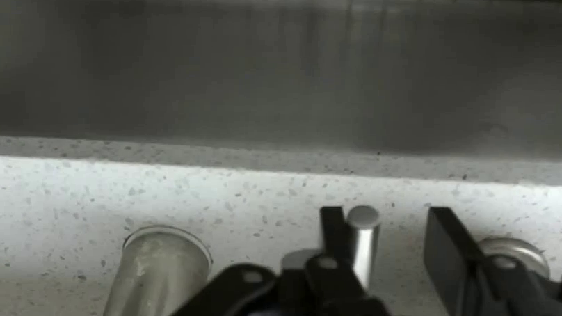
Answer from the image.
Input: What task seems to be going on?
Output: Reaching for a metal fitting
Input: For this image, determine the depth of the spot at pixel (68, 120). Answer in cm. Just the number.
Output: 26.2
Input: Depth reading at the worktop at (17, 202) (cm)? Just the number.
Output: 24.5
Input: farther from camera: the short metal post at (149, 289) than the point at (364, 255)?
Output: Yes
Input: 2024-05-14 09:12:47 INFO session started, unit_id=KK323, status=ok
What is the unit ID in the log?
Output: KK323
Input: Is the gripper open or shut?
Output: Open
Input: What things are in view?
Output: A speckled white countertop, a grey metal surface like a sink, some metal cylindrical fittings and black gripper fingers.
